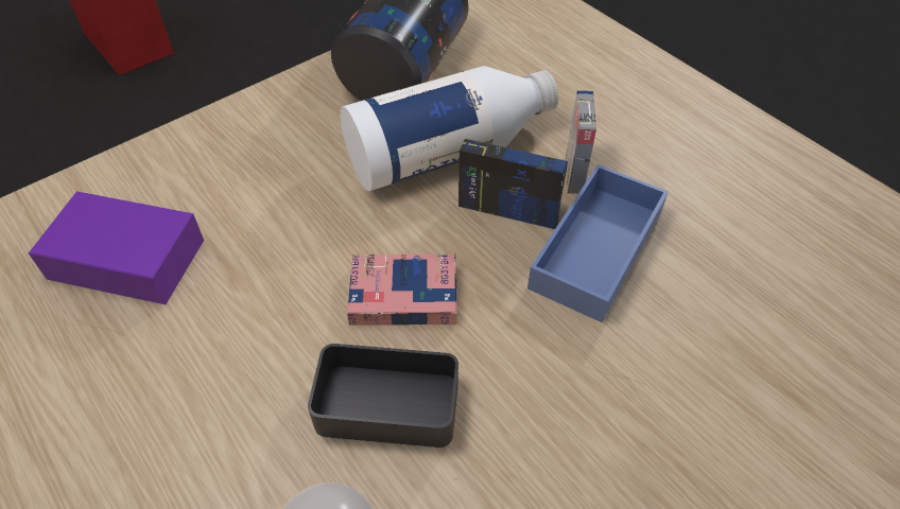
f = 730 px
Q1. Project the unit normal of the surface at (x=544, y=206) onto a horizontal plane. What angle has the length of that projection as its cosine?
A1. approximately 0°

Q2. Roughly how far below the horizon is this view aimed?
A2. approximately 51°

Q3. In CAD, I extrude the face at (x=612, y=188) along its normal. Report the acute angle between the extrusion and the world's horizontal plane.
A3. approximately 1°

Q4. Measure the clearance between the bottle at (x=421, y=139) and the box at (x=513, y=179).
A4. approximately 0.015 m

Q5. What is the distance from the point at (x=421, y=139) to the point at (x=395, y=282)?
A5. approximately 0.101 m

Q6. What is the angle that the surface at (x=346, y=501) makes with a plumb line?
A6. approximately 53°

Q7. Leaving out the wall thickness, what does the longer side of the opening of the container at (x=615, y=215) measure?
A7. approximately 0.100 m

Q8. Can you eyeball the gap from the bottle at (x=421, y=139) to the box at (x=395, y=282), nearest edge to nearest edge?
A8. approximately 0.054 m

